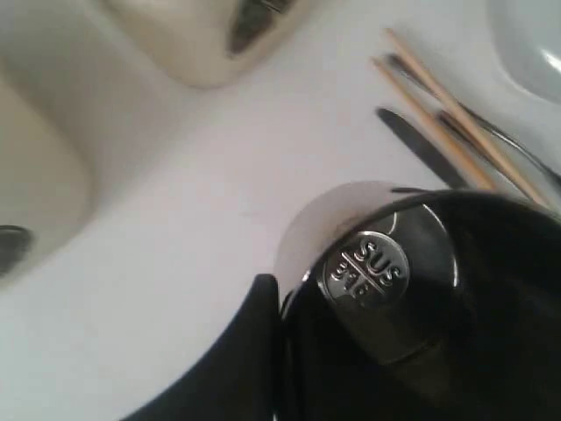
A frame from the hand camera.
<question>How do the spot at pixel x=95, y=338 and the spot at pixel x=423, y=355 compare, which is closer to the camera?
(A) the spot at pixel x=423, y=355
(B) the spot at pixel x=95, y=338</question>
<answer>A</answer>
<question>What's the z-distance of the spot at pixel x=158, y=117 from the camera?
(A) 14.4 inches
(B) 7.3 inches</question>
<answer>A</answer>
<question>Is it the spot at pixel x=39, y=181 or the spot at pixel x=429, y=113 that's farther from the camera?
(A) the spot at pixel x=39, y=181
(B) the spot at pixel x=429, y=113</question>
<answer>B</answer>
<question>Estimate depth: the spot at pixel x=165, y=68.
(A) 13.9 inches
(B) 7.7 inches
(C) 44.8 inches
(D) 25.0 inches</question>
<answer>A</answer>
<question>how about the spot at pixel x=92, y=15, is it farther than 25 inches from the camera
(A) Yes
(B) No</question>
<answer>B</answer>
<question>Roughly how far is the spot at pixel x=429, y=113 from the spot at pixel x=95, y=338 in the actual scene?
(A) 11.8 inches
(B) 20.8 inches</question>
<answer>A</answer>
